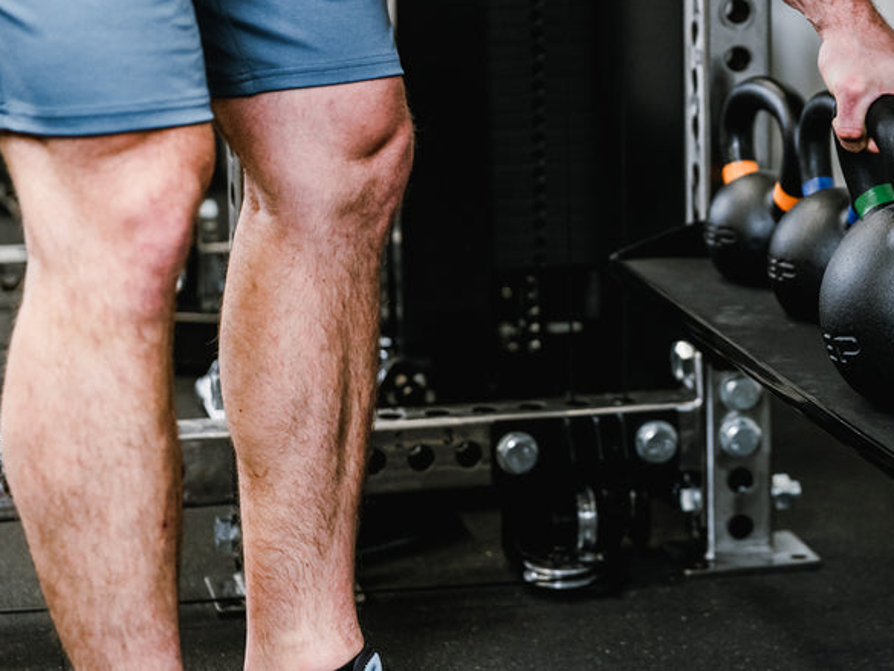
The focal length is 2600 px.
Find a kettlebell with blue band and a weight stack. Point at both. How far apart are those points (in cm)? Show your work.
Kettlebell with blue band: pixel (813, 216), depth: about 265.6 cm
Weight stack: pixel (523, 92), depth: about 362.3 cm
Difference in the image plane: about 38.9 cm
Depth difference = 362.3 - 265.6 = 96.7 cm
Straight-line distance = sqrt(difference in the image plane^2 + depth difference^2) = sqrt(38.9^2 + 96.7^2) = 104.2 cm
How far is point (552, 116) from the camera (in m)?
3.621
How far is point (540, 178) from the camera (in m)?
3.619
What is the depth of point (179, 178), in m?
2.133
